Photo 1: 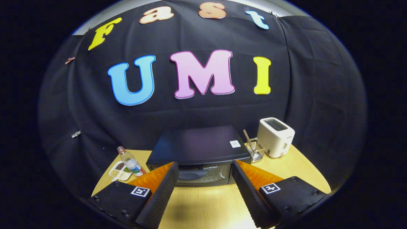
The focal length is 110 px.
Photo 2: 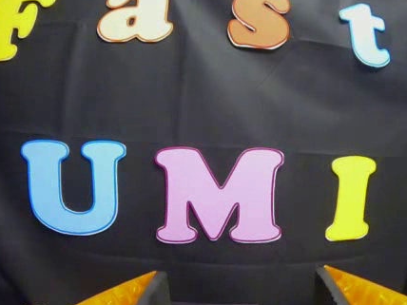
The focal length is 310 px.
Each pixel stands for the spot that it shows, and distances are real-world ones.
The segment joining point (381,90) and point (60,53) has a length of 105.8cm.
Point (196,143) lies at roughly 85.7cm from the camera.
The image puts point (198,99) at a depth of 86.9cm.
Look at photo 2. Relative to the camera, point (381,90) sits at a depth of 90.7cm.
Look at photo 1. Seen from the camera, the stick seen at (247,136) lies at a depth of 52.4cm.
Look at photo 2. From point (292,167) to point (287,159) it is 3.1cm.
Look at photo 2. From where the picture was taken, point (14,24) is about 85.5cm away.
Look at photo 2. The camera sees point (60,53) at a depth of 85.9cm.
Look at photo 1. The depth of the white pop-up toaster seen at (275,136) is 41.5cm.
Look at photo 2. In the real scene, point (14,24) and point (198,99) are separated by 74.5cm, point to point.
